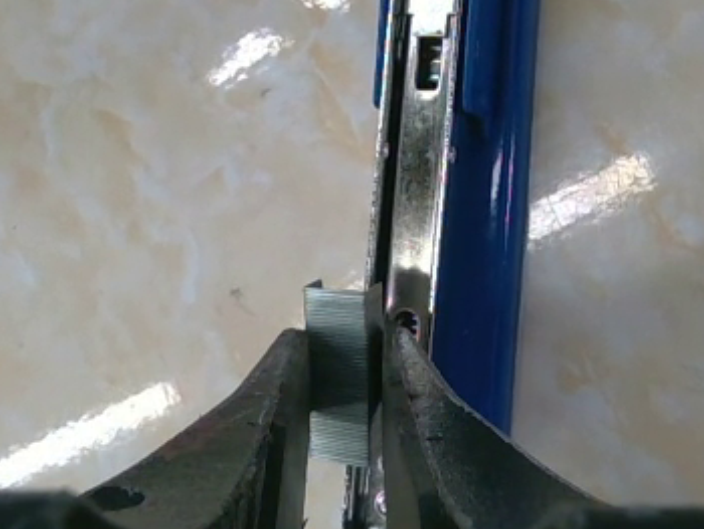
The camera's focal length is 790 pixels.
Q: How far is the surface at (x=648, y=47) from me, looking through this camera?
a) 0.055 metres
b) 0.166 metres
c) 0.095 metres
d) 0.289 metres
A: b
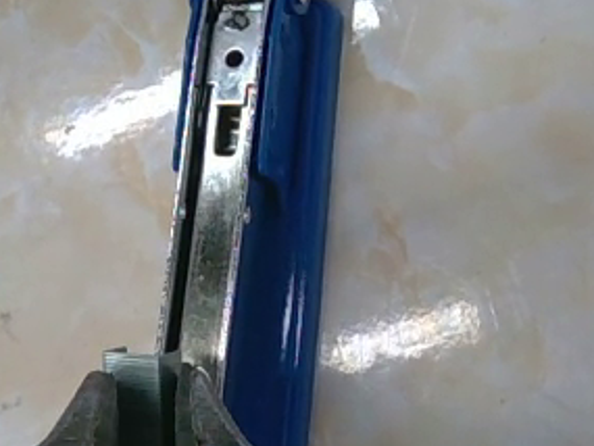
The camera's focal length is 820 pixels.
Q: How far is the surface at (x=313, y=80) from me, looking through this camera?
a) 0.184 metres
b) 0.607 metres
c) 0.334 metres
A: a
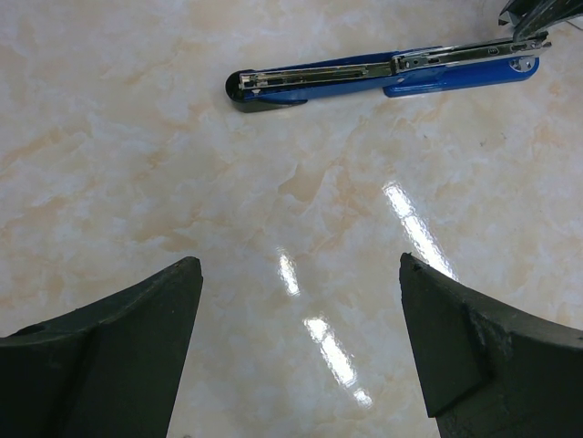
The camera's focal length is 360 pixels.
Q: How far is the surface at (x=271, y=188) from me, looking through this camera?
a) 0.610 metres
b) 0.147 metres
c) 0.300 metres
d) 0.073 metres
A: c
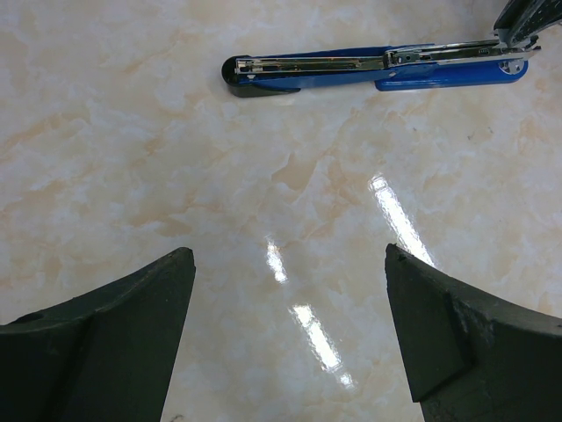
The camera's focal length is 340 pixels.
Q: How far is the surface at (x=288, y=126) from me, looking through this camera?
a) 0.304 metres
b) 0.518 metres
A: a
